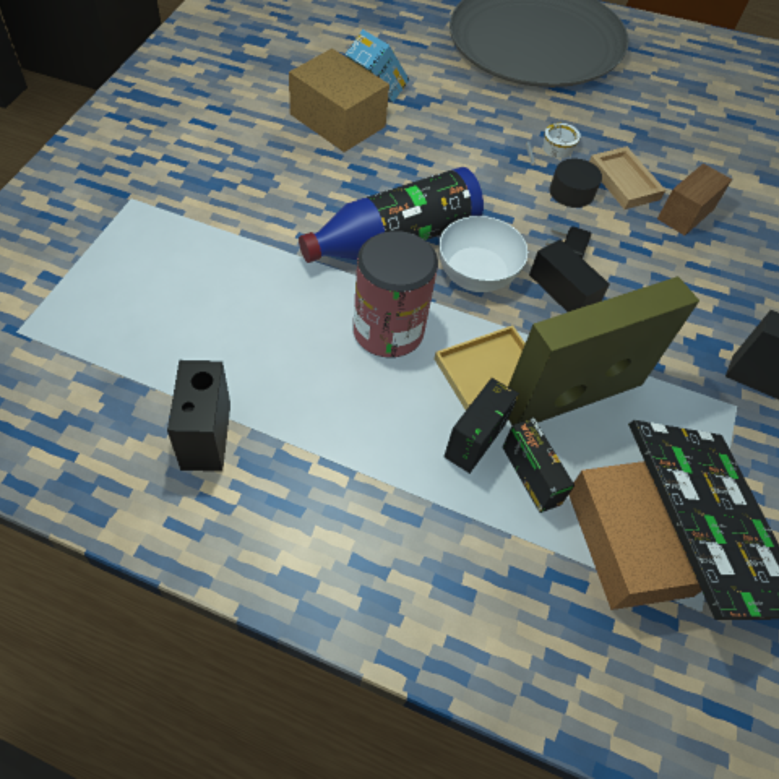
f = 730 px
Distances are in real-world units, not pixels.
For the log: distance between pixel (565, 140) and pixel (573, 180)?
10.6 cm
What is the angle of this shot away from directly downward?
33 degrees
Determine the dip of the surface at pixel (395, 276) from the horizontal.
2 degrees
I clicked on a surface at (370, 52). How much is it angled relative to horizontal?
34 degrees
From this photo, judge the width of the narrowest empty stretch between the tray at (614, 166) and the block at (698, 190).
1.5 cm
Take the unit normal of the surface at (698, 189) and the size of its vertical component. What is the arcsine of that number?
90 degrees
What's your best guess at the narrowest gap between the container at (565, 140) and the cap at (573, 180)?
3.1 cm
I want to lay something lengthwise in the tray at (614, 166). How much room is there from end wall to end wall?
6.9 cm
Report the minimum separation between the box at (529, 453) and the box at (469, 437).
0.9 cm
